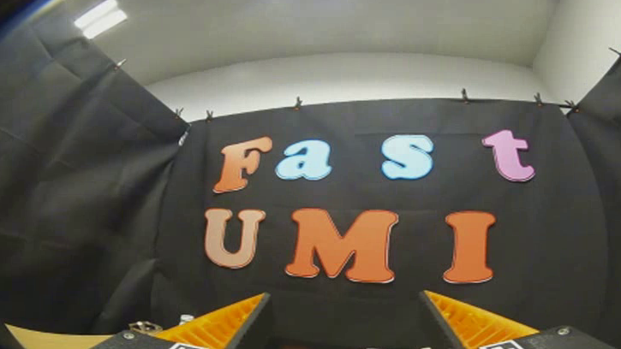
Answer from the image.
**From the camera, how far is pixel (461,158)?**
959 mm.

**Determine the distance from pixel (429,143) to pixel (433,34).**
1577 mm.

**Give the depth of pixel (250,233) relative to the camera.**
1052 mm.

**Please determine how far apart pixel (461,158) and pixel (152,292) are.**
1524 mm.

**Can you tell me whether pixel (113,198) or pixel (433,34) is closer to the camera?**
Pixel (113,198).

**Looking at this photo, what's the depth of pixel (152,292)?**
1078 mm.

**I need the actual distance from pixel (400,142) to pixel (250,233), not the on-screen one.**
717 mm.

